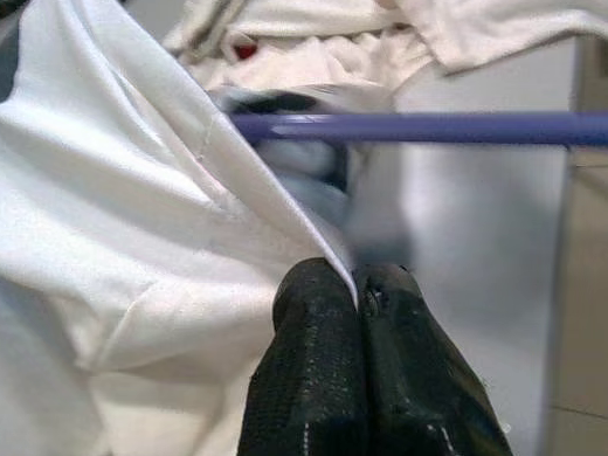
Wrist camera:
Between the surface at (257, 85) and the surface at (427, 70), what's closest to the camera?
The surface at (427, 70)

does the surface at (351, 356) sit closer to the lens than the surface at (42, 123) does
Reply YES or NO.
YES

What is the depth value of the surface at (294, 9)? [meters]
Approximately 0.436 m

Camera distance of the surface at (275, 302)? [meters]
Approximately 0.083 m

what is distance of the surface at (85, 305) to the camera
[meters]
Approximately 0.136 m

